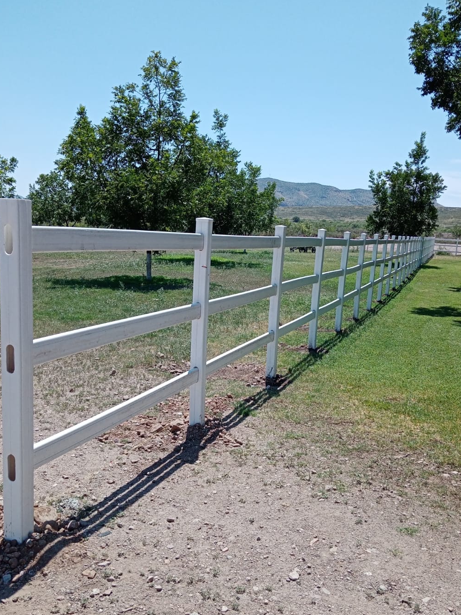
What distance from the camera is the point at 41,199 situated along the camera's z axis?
53.5m

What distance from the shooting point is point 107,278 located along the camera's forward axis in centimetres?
1877

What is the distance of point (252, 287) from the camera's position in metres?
16.9

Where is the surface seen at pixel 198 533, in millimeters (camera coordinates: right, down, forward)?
(-187, 1312, 3276)

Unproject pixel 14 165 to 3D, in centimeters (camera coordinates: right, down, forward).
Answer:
(-1539, -1008, 4134)

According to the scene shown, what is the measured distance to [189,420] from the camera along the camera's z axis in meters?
5.01

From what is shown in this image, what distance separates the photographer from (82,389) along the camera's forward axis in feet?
19.6

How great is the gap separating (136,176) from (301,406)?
1465 centimetres

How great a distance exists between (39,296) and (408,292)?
11816 mm

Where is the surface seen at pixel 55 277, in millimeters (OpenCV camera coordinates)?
(-5616, -969, 18495)

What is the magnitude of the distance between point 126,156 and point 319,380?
15.3 m

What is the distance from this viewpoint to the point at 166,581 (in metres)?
2.78

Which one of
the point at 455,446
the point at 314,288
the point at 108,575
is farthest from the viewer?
the point at 314,288

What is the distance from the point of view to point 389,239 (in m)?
15.6

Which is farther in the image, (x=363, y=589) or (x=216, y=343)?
(x=216, y=343)

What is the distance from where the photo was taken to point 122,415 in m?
3.75

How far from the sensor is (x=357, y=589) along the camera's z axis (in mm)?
2841

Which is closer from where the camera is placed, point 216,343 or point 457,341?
point 216,343

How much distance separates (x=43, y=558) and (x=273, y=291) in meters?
4.13

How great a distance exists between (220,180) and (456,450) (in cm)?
2929

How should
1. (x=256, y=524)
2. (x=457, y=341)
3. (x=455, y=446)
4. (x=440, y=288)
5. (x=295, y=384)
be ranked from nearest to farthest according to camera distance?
(x=256, y=524) → (x=455, y=446) → (x=295, y=384) → (x=457, y=341) → (x=440, y=288)

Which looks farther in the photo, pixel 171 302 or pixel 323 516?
pixel 171 302

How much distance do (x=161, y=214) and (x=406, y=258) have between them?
9.48 m
